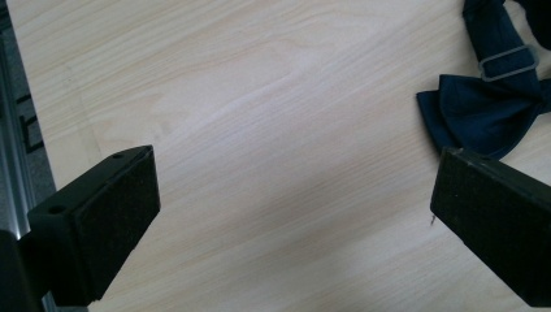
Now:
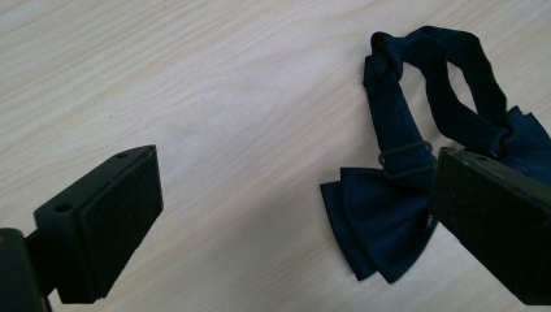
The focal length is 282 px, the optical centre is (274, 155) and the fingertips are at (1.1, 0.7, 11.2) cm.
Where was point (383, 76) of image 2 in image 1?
[485, 2]
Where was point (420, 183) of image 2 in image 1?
[520, 87]
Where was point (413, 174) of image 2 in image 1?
[514, 76]
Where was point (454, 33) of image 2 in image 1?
out of view
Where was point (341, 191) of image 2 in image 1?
[437, 98]
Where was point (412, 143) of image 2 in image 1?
[513, 49]
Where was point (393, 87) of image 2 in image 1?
[495, 9]
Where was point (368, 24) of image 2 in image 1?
out of view
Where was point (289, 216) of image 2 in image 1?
[386, 117]
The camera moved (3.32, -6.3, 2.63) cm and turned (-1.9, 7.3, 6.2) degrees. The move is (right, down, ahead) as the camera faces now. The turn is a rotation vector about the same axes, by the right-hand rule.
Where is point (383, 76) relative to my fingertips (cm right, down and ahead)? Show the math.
Match in image 1: (485, 2)
Lens distortion: small
Without the rotation = (485, 2) rotated by (1.9, -7.3, -6.2) degrees = (420, -17)
Parallax in y = -17 - 76 = -93 px
Pixels from centre = -17 - 155 = -172 px
Depth = (focal length × move down - pixels from centre × move ahead) / parallax = (282 × (-6.3) - (-172) × 2.63) / (-93) = (-1776.6 - (-452.36)) / (-93) = -1324.24 / (-93) = 14.2 cm
Right of the camera = (x - centre x) × depth / focal length = (383 - 274) × 14.2 / 282 = 5.5 cm
Down from the camera = (y - centre y) × depth / focal length = (76 - 155) × 14.2 / 282 = -4.0 cm
Offset = (right, down, depth) - fingertips = (5.5, -4.0, 14.2) - (1.1, 0.7, 11.2) = (4.4, -4.7, 3.0) cm
Between the fingers? no
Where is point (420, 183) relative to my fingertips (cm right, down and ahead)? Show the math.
Match in image 1: (520, 87)
Lens distortion: small
Without the rotation = (520, 87) rotated by (1.9, -7.3, -6.2) degrees = (457, 62)
Parallax in y = 62 - 183 = -121 px
Pixels from centre = 62 - 155 = -93 px
Depth = (focal length × move down - pixels from centre × move ahead) / parallax = (282 × (-6.3) - (-93) × 2.63) / (-121) = (-1776.6 - (-244.59)) / (-121) = -1532.01 / (-121) = 12.7 cm
Right of the camera = (x - centre x) × depth / focal length = (420 - 274) × 12.7 / 282 = 6.6 cm
Down from the camera = (y - centre y) × depth / focal length = (183 - 155) × 12.7 / 282 = 1.3 cm
Offset = (right, down, depth) - fingertips = (6.6, 1.3, 12.7) - (1.1, 0.7, 11.2) = (5.5, 0.6, 1.5) cm
Between the fingers? no
